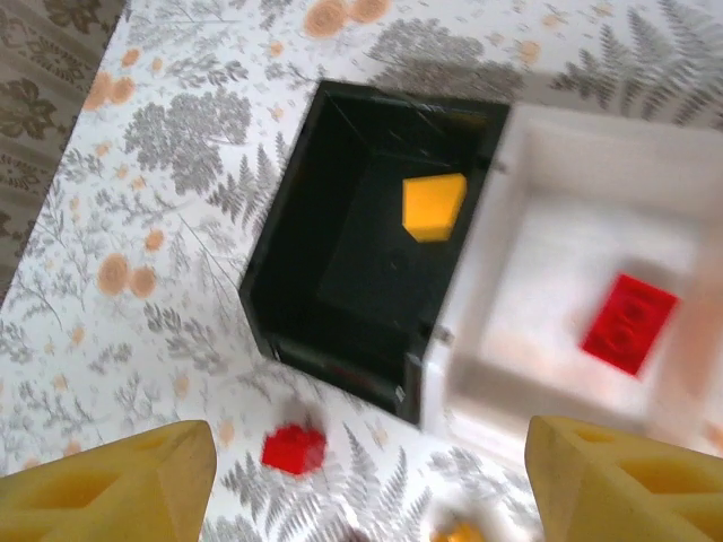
How much more must the gripper move forward for its fingers to be level with the yellow brick, in centimetres? Answer: 19.6
does the gripper's pointing line pass within 2 cm of the yellow brick
Reply YES or NO. Answer: NO
What is the lateral distance, with direction, from the gripper tips to the black bin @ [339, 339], in centimetres? Answer: left 1.8
